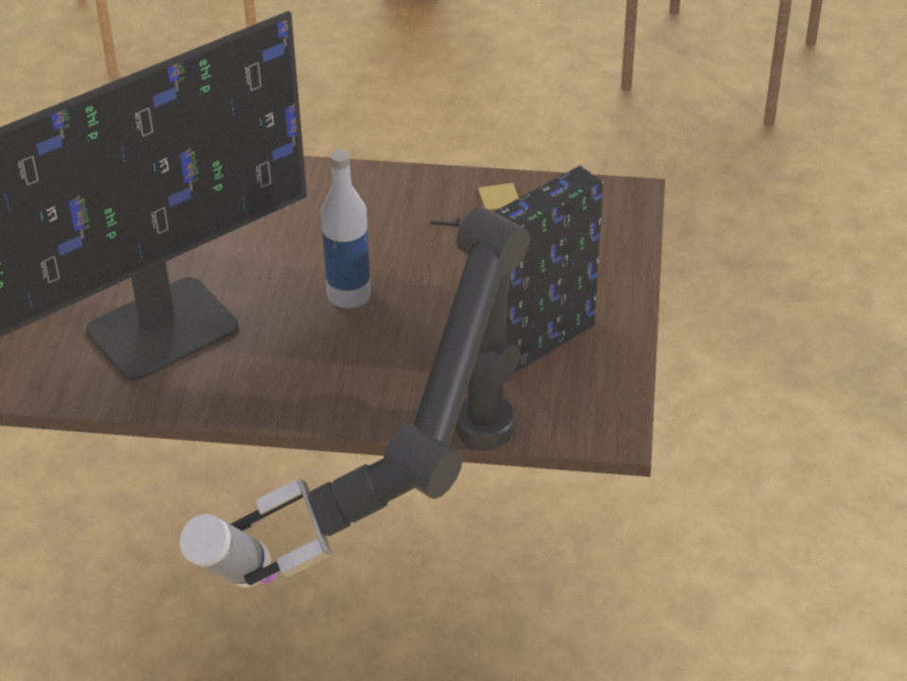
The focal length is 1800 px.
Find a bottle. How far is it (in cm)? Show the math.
Location: (223, 550)
Edge pixels: (218, 575), (240, 531)
Apparent size = sqrt((240 - 218)^2 + (575 - 531)^2) = 49 px
True size: about 6.5 cm
Distance = focal length * true size / apparent size = 1800 * 6.5 / 49 = 238.8 cm
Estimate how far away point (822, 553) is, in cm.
351.6
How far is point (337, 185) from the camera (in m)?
2.937
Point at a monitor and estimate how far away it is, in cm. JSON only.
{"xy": [149, 191], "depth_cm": 285.8}
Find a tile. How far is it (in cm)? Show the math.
Location: (497, 196)
Edge pixels: (481, 200), (515, 189)
Apparent size = sqrt((515 - 481)^2 + (200 - 189)^2) = 36 px
True size: about 6.7 cm
Distance = focal length * true size / apparent size = 1800 * 6.7 / 36 = 335.0 cm
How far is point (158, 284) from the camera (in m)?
3.000
